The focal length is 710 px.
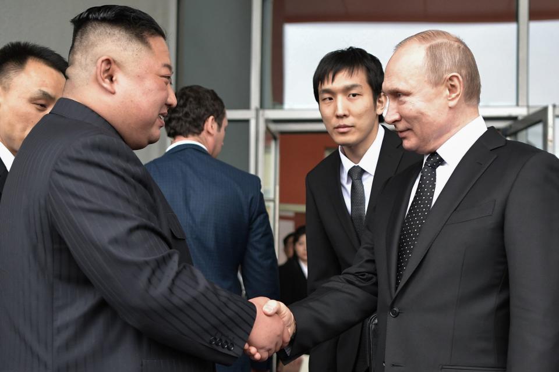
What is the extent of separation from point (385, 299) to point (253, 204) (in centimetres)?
125

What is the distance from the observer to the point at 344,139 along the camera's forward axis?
288 cm

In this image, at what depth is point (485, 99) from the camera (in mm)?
6070

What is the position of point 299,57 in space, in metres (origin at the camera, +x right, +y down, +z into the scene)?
(0.18, -1.14, 6.27)

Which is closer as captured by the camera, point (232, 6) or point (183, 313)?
point (183, 313)

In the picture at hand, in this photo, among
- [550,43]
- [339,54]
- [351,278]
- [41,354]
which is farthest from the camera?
[550,43]

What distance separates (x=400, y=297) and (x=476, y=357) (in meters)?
0.25

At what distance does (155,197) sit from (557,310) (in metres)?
1.04

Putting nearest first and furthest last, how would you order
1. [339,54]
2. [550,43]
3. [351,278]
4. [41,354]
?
[41,354], [351,278], [339,54], [550,43]

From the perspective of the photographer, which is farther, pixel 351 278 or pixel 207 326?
pixel 351 278

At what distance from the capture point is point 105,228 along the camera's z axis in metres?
1.57

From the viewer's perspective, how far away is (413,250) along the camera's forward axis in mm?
1916

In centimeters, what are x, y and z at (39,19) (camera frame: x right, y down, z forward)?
(-146, -102, 431)

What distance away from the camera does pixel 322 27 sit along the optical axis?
6.27 m

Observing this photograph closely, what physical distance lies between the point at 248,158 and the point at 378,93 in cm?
328

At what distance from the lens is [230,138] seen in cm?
632

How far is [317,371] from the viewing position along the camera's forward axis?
9.33 ft

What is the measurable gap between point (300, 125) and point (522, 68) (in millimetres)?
1936

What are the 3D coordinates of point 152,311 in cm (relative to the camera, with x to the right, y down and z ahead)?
(-29, 28, 159)

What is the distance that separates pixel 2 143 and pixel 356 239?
137 cm

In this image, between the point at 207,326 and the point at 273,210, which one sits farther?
the point at 273,210

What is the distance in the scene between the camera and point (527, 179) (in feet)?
5.88

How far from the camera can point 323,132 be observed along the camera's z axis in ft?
20.4
